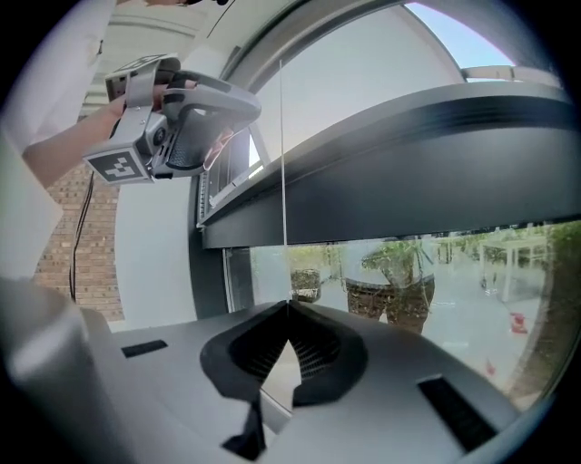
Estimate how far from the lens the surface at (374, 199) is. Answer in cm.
8.7

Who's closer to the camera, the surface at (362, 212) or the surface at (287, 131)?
surface at (362, 212)

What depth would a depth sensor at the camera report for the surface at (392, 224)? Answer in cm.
7.9

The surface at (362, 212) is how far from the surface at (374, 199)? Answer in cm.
1.2

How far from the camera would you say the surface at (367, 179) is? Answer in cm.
8.9

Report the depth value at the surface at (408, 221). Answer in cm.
7.2

